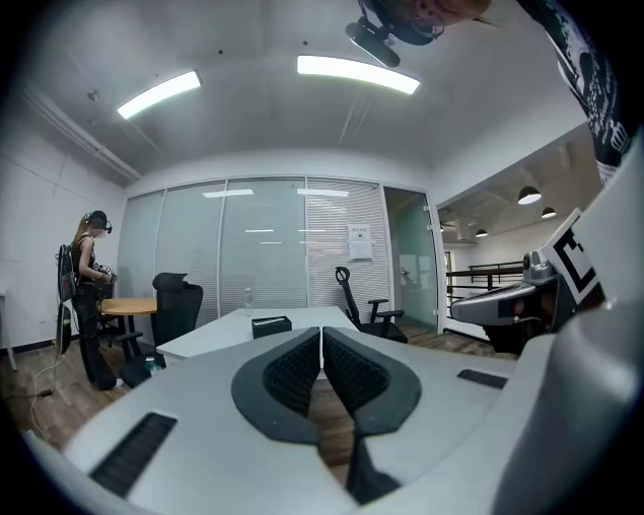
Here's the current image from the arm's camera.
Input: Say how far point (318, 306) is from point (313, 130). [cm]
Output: 260.7 cm
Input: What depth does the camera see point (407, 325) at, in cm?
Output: 237.4 cm
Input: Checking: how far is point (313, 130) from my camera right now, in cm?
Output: 200.6 cm
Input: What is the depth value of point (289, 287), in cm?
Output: 173.9 cm
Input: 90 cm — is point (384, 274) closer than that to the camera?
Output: no
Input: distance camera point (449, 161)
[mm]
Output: 1786 mm
